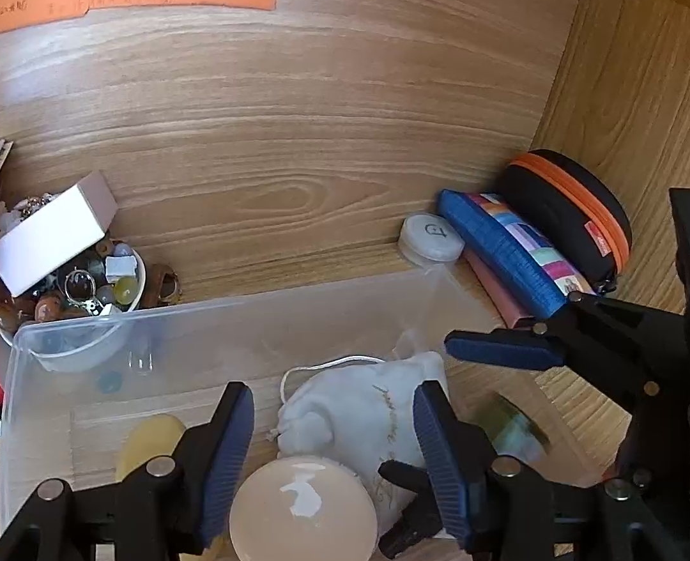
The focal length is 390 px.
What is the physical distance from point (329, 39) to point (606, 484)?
28.8 centimetres

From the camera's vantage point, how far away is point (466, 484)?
0.071m

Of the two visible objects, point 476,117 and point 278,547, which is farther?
point 476,117

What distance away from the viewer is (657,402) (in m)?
0.110

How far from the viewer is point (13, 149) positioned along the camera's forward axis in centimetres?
17.5

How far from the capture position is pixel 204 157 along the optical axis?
0.843 ft

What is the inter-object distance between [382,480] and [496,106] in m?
0.352

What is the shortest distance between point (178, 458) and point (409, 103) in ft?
1.028

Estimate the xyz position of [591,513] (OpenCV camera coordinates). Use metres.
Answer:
(0.053, 0.049, 0.061)

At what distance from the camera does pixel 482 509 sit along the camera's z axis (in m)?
0.066

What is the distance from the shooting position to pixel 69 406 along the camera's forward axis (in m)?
0.193

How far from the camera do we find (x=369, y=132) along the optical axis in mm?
310

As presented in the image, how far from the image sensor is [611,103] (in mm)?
300

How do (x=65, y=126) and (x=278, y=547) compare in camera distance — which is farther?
(x=65, y=126)

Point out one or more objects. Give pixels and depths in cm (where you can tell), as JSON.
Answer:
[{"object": "white drawstring pouch", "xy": [360, 409], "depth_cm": 18.9}, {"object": "white round case", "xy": [432, 239], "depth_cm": 37.0}, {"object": "striped pouch", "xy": [513, 255], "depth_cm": 32.0}, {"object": "cream round tub", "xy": [303, 524], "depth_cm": 11.6}, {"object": "black-orange case", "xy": [572, 211], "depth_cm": 30.9}, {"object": "clear plastic bin", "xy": [36, 339]}]

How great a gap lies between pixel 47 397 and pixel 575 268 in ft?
1.370

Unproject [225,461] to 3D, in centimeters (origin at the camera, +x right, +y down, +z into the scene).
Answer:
(-2.9, 4.4, 8.5)

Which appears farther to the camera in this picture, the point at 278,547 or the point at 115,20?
the point at 115,20
